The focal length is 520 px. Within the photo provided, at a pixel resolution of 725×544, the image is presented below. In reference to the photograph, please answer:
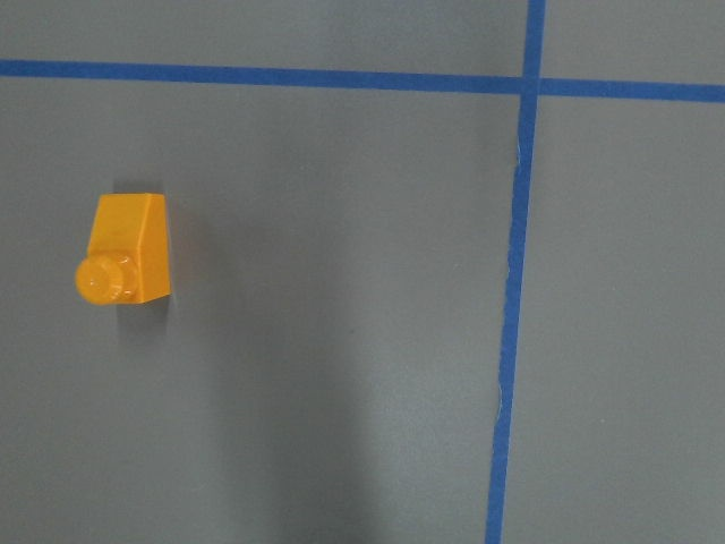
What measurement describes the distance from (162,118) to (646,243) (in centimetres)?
30.4

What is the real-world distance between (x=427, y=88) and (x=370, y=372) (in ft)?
0.581

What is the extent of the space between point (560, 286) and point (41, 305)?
0.329m

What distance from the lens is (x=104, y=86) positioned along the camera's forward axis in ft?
1.054

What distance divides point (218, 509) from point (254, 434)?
5.8cm

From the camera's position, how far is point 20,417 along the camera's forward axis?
0.347 meters

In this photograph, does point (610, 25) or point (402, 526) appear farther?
point (402, 526)

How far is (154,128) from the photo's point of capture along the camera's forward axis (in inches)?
12.69

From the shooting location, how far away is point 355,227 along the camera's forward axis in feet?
1.059

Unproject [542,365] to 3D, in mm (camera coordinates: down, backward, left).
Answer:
(59, -327, -111)

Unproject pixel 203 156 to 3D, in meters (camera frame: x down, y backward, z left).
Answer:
(-0.070, -0.323, 0.099)

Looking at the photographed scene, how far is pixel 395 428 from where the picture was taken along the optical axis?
0.335m

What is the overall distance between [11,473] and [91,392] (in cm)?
8.2

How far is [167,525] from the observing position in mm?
350

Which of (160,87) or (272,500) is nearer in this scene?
(160,87)

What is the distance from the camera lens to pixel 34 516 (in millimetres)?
354

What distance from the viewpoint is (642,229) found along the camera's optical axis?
12.40 inches

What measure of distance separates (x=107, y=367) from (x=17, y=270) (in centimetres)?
8.5

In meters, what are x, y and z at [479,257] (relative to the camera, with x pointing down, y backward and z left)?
(-0.008, -0.321, -0.071)

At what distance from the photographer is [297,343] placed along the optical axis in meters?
0.333

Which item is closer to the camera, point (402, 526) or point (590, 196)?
point (590, 196)
